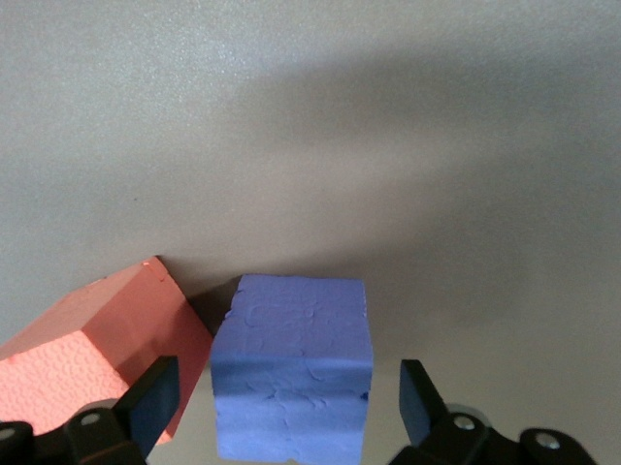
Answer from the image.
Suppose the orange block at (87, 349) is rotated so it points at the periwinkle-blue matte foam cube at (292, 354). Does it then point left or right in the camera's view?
right
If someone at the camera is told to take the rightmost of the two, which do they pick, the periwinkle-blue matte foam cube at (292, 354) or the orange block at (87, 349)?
the periwinkle-blue matte foam cube
